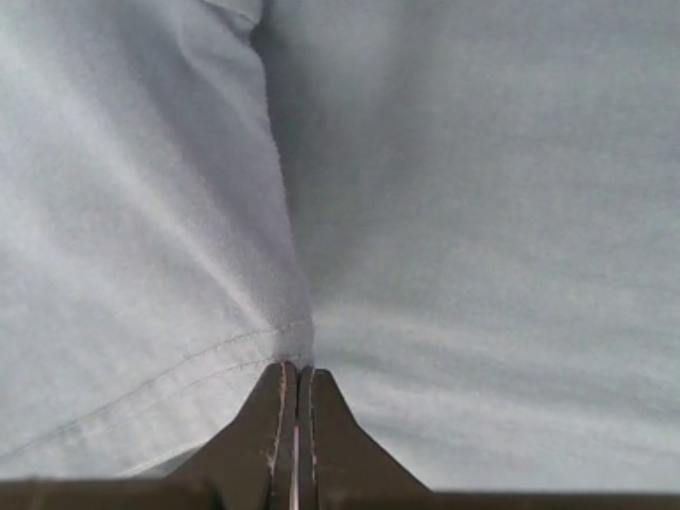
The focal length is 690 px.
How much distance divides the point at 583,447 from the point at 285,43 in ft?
0.51

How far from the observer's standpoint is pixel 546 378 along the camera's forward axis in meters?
0.21

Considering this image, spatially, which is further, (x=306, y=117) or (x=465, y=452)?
(x=465, y=452)

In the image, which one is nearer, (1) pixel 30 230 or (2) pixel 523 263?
(2) pixel 523 263

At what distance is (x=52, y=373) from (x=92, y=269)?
5.4 cm

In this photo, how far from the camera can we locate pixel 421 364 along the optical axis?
223 mm

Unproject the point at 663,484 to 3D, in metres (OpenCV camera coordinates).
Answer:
(0.103, 0.073, 0.219)

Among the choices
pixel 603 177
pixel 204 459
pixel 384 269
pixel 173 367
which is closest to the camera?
pixel 204 459

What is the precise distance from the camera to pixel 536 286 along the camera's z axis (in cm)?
20.2

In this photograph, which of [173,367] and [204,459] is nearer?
[204,459]

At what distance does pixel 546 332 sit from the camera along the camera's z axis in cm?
20.7

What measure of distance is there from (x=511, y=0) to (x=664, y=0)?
34mm

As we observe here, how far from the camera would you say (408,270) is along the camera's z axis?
211 millimetres

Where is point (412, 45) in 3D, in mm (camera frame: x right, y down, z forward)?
(18, -54, 183)

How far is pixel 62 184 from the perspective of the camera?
214 mm

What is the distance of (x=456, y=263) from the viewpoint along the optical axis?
0.20m

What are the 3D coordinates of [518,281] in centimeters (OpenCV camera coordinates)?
(5.2, 0.8, 20.3)

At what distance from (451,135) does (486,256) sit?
1.46 inches

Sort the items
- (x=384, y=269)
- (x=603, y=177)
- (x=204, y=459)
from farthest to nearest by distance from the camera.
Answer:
(x=384, y=269) > (x=603, y=177) > (x=204, y=459)

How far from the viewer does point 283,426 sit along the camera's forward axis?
10.5cm

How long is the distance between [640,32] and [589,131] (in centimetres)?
2.5

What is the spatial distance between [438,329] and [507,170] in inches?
2.16

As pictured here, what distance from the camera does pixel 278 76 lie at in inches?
7.70
